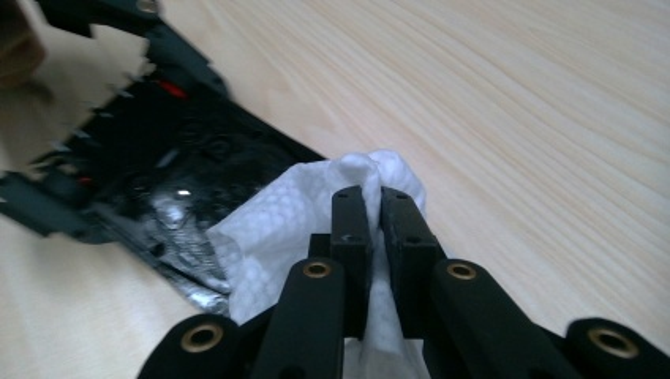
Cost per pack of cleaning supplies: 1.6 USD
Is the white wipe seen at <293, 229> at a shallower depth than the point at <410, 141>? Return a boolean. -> true
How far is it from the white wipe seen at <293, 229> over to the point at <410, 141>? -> about 10.5 cm
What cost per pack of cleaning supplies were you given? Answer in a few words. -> 1.6 USD
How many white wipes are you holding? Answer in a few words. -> Just one.
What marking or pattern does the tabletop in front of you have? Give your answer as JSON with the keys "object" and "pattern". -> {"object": "tabletop", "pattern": "light wood grain"}
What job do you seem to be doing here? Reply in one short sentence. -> I seem to be wiping a black plastic part with a white wipe.
